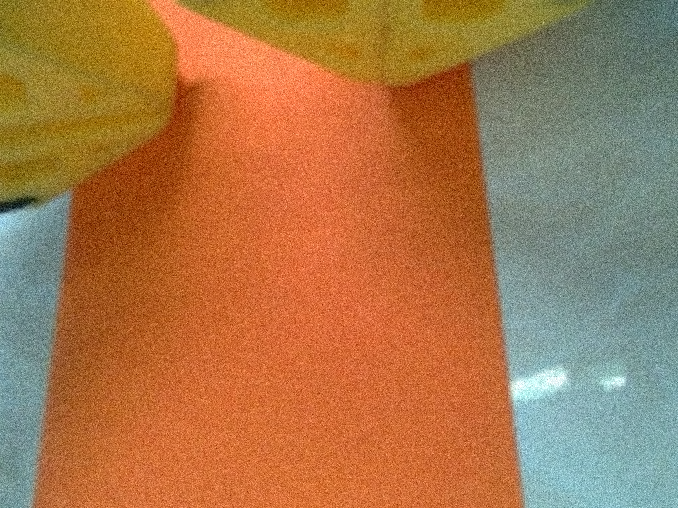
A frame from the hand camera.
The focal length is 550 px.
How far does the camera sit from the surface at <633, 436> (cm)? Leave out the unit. 5.9
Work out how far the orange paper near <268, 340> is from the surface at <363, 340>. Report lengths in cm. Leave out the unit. 2.0
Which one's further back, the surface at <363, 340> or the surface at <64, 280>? surface at <64, 280>
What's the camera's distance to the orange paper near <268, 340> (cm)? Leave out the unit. 9.5
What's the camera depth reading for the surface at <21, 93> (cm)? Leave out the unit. 7.5
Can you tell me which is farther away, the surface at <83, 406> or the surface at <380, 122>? surface at <83, 406>
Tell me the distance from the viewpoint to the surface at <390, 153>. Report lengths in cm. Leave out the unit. 8.9
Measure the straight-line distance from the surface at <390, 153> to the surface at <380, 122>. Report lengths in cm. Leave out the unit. 0.7
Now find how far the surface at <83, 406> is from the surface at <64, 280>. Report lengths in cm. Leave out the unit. 3.5
